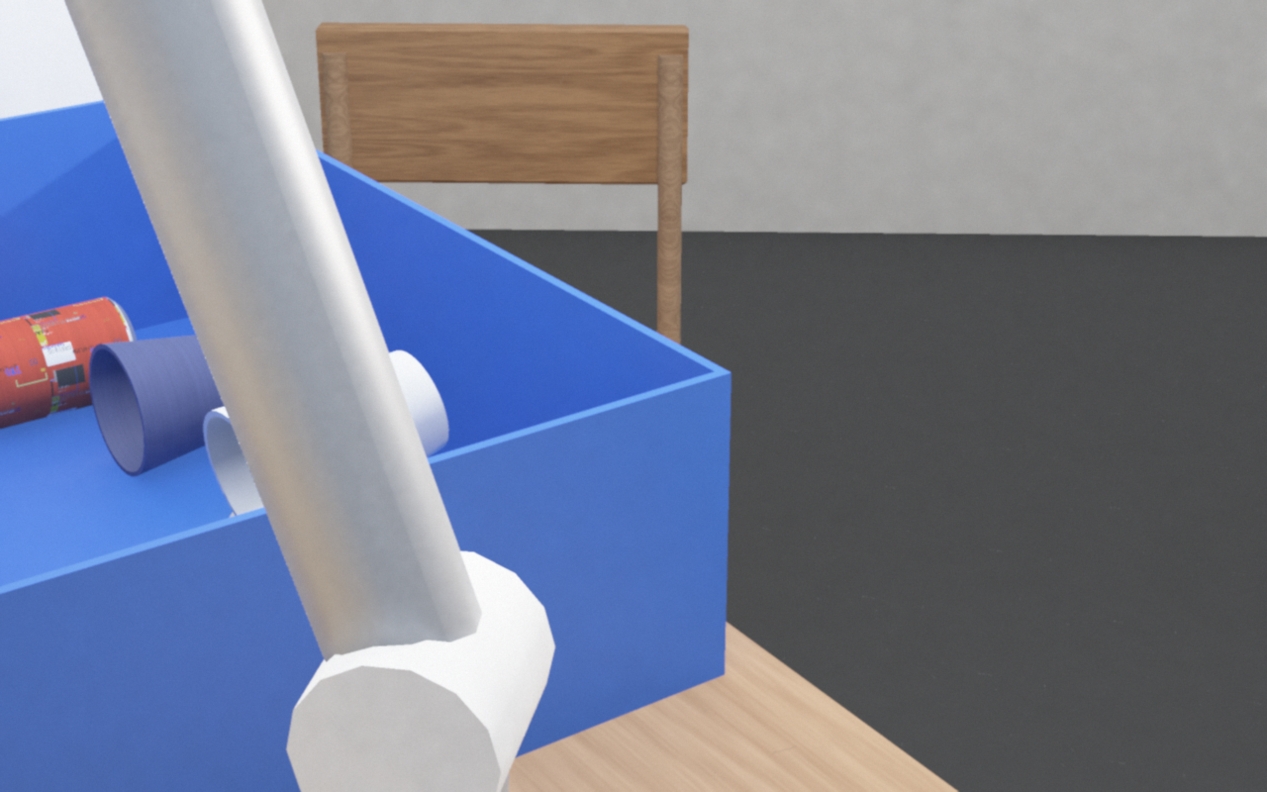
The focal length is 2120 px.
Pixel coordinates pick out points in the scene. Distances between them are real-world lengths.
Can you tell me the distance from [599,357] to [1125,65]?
3170 mm

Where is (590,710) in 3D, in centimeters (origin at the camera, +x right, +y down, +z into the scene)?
(-2.1, 15.4, 104.1)

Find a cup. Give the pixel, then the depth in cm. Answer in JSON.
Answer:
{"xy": [160, 395], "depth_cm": 125.1}

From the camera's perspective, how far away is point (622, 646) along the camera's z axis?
1039mm

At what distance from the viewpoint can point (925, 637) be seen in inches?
110.98

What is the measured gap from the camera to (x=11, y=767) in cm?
85.8

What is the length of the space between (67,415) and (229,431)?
1.209 feet

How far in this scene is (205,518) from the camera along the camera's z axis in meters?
1.239

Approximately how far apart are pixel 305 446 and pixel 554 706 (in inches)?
15.65

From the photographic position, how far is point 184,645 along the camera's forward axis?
0.887 metres

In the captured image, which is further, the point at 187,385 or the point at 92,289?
the point at 92,289

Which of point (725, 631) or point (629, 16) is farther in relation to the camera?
point (629, 16)

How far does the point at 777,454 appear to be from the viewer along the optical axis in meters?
3.314

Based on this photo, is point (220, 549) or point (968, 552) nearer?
point (220, 549)

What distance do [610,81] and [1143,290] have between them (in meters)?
1.826

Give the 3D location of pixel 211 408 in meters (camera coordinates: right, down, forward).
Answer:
(-0.253, 0.007, 1.274)

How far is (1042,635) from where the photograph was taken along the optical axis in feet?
9.264

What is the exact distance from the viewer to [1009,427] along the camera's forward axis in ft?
11.173
